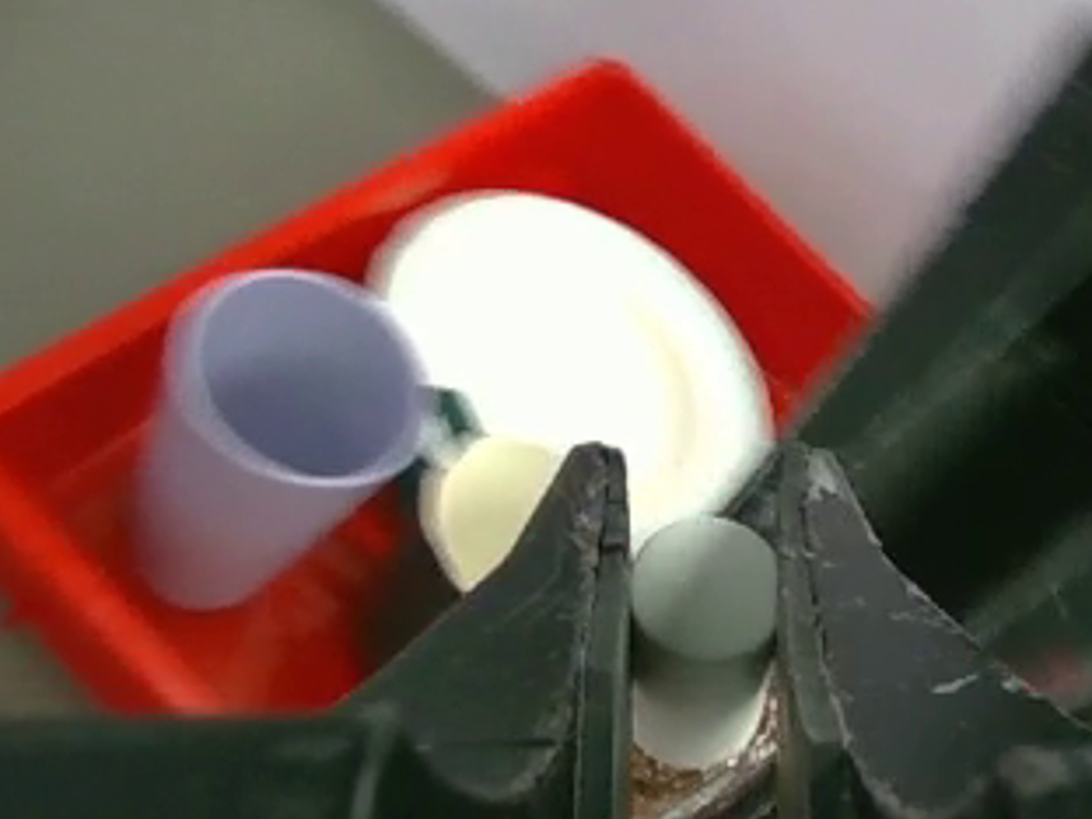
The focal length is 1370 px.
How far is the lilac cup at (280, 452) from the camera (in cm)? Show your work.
Actual size ≈ 12.8 cm
Endpoints: (250, 596), (318, 277)
Size in pixels = √((318 − 250)² + (596 − 277)²) = 326 px
Depth = focal length × actual size ÷ size in pixels = 1370 × 12.8 ÷ 326 = 53.8 cm
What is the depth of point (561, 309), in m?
0.702
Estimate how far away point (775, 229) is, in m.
0.757
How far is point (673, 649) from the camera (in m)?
0.124
